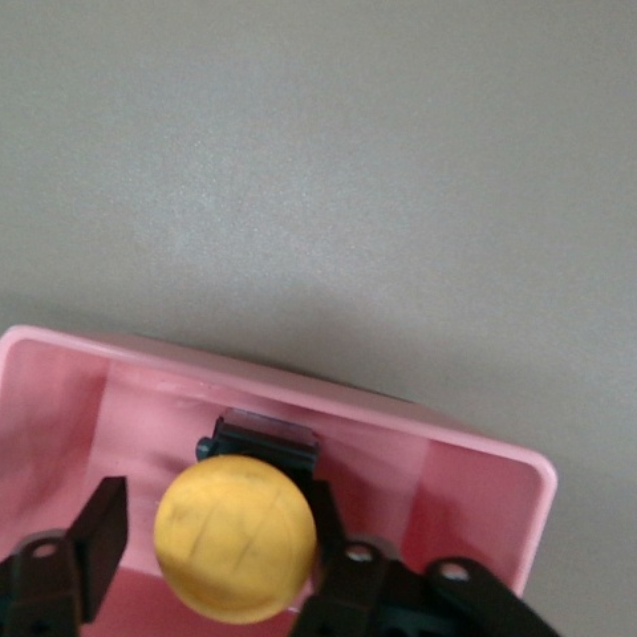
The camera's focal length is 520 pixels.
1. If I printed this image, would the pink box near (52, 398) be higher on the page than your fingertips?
Yes.
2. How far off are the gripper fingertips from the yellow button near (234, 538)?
That's about 4.7 centimetres.
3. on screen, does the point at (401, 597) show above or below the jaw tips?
In the 2D image, the point at (401, 597) is below the jaw tips.
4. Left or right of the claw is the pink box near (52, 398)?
Left.
